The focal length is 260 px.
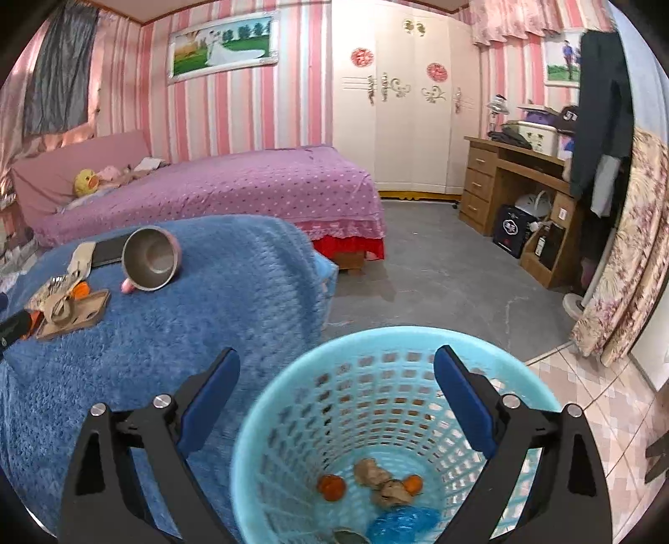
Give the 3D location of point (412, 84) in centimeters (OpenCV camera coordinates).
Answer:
(72.1, -177.5, 184.4)

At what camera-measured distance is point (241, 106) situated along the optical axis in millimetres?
2255

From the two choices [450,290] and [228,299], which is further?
[450,290]

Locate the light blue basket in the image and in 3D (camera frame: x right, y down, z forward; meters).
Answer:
[292,397], at (-0.033, 0.094, 0.181)

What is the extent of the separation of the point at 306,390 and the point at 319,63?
3061 mm

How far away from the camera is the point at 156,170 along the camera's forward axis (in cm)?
202.7

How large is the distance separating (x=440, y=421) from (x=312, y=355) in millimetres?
186

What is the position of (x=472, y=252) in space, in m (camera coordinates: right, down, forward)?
(0.876, -0.142, 1.486)

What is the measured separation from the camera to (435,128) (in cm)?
208.9

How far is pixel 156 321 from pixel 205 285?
0.239 feet

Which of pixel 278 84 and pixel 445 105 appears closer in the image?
pixel 445 105

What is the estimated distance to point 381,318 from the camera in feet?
3.21

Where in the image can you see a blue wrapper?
(401, 522)

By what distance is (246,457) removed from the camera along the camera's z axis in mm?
122

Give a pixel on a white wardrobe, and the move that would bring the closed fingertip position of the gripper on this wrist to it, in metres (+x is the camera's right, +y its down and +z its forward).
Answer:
(405, 104), offset (0.650, -1.613, 1.826)

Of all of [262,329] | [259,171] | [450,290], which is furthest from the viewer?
[450,290]

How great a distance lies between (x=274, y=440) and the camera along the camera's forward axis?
0.518 ft

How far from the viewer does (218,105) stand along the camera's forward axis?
7.177 feet

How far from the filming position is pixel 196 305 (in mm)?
243

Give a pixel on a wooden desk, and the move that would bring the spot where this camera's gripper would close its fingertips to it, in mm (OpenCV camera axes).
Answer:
(514,184), offset (1317, -703, 1351)

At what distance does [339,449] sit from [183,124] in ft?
10.69
